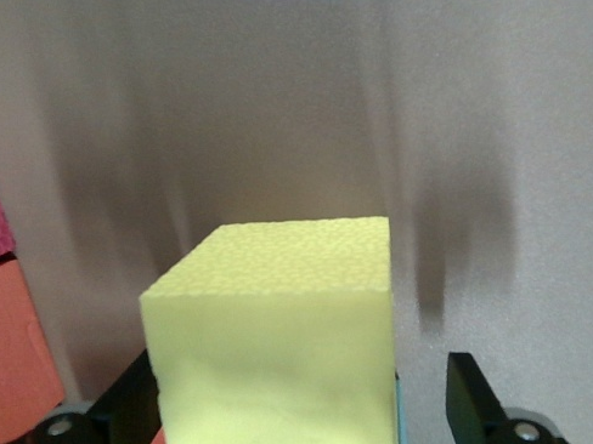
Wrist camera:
> How far above or below the gripper's pointing line is the yellow block in the wrist camera image? Answer in inches. Digits only. Count down as positive.
-1.1
> how much left or right till im lined up with the yellow block
Answer in inches. Digits only. Positive means right.
-0.2
> Estimate the camera's range to the yellow block. Answer in inches. Digits only.
4.4
